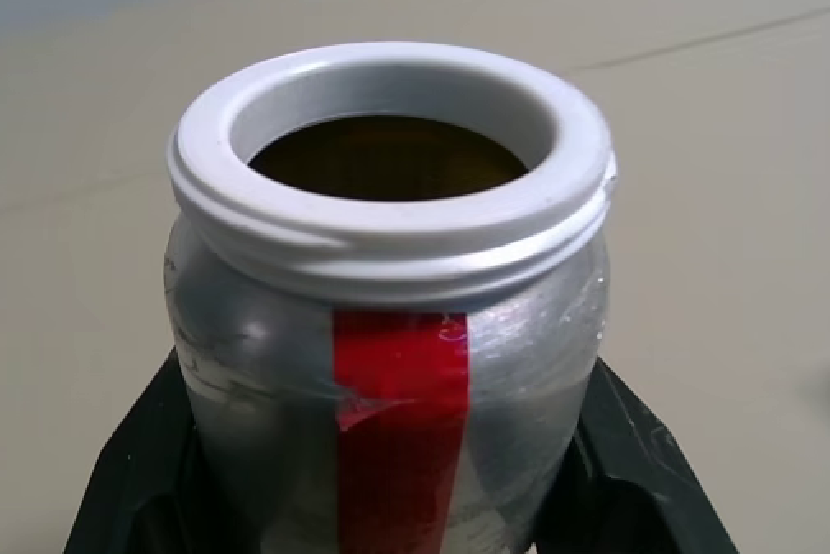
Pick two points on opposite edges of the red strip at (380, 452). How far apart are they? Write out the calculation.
Physical size ≈ 1.2 cm
Endpoints: (337, 452), (459, 452)
Size in pixels = 459 - 337 = 122 px
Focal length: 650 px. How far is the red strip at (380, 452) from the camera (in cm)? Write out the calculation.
Distance = focal length × physical size / size in pixels = 650 × 1.2 / 122 = 6.4 cm
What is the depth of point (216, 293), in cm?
6.7
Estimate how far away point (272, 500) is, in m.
0.08
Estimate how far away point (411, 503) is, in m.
0.07
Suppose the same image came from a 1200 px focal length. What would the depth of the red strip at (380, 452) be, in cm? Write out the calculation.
Distance = focal length × physical size / size in pixels = 1200 × 1.2 / 122 = 11.8 cm
